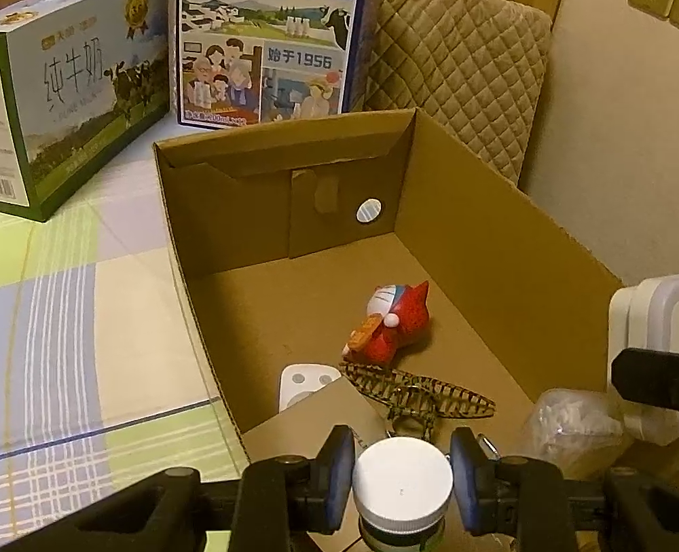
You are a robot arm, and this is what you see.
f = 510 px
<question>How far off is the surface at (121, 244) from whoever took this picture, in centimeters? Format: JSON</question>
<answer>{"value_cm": 43.8}</answer>
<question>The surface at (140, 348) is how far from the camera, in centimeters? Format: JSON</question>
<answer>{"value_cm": 35.4}</answer>
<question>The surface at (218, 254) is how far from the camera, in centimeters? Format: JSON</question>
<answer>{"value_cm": 40.1}</answer>
